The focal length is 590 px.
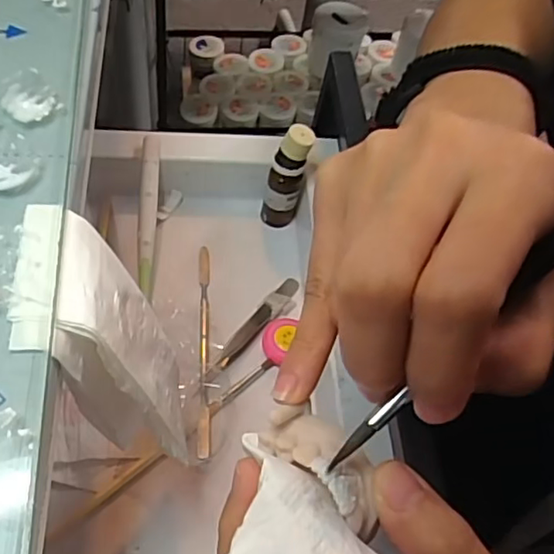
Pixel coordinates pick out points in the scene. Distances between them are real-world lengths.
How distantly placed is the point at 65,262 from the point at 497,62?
0.19m

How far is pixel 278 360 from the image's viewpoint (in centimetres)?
37.4

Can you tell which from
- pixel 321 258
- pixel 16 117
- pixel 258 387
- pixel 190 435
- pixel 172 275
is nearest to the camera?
pixel 321 258

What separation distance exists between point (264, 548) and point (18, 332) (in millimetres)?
95

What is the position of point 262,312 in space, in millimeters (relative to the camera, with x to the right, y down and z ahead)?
(-10, 25, 395)

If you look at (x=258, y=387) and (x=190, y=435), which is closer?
(x=190, y=435)

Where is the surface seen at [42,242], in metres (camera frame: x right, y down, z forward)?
(-0.078, -0.011, 0.191)

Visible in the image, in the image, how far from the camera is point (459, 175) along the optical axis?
0.502 feet

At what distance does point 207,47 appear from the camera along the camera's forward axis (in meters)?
0.98

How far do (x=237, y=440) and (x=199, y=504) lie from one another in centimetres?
4.4

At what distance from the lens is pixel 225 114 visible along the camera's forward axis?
901mm

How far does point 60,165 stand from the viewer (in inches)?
8.50

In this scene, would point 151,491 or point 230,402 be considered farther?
point 230,402

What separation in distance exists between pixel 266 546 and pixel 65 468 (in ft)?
0.67

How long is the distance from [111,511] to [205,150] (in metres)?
0.26

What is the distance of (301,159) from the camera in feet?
1.33

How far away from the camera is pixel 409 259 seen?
0.465 feet

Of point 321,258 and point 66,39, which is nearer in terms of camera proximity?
point 321,258

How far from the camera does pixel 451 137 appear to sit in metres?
0.16

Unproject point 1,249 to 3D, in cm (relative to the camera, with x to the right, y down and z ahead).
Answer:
(-8.8, -0.9, 18.5)

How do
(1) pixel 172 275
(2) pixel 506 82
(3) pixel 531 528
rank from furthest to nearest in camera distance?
1. (1) pixel 172 275
2. (3) pixel 531 528
3. (2) pixel 506 82

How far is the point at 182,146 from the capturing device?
1.436 feet

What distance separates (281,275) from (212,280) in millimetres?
49
